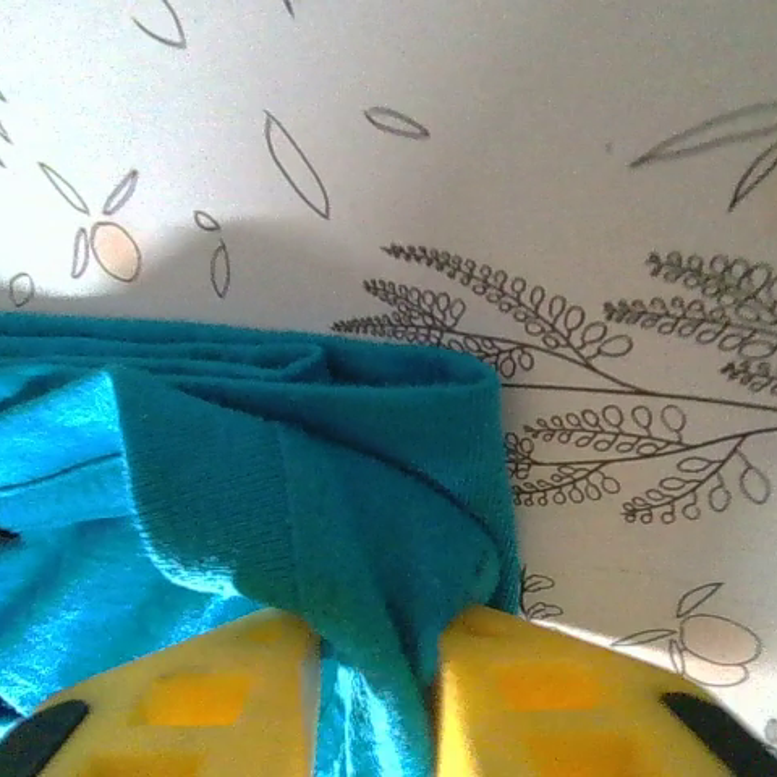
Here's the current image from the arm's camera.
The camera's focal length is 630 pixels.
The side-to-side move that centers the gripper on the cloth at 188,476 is 22 millimetres left.
